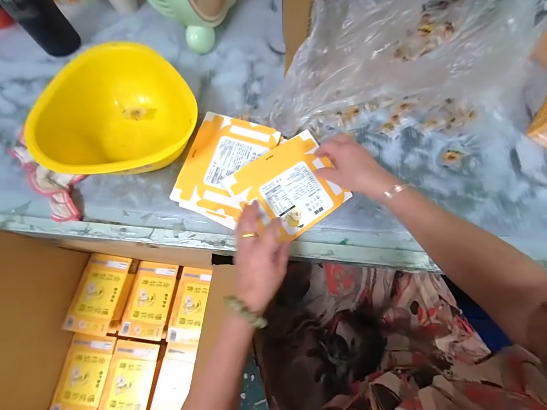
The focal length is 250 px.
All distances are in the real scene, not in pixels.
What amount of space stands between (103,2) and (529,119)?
92.8 centimetres

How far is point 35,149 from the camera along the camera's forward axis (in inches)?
14.02

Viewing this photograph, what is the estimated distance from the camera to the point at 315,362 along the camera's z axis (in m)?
0.403

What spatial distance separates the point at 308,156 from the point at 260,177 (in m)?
0.088

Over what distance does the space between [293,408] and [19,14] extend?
79.9 centimetres

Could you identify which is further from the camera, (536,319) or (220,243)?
(220,243)

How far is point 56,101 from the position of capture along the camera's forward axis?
37.7 cm

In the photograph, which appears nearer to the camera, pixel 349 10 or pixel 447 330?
pixel 349 10

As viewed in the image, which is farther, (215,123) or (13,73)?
(13,73)

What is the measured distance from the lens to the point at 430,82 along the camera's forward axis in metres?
0.332

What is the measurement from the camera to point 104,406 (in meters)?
0.547

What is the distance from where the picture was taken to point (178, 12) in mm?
455

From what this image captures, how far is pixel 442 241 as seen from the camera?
0.288 m

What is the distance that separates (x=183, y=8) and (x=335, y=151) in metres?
0.381

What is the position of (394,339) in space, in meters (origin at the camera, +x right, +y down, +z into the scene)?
(0.192, 0.213, 0.401)

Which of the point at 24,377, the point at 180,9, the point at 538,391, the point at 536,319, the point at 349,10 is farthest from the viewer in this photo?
the point at 24,377

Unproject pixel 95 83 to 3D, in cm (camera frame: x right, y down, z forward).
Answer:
(-29.0, -19.8, 41.2)

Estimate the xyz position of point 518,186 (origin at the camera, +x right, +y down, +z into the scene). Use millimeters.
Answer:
(420, -31, 434)

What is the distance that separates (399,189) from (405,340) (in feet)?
0.814

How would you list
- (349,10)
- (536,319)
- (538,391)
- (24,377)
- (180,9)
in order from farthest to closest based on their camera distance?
(24,377) → (180,9) → (349,10) → (536,319) → (538,391)

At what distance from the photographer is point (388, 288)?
0.468 meters

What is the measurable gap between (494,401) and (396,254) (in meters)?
0.235

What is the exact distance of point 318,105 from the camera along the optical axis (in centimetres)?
41.8
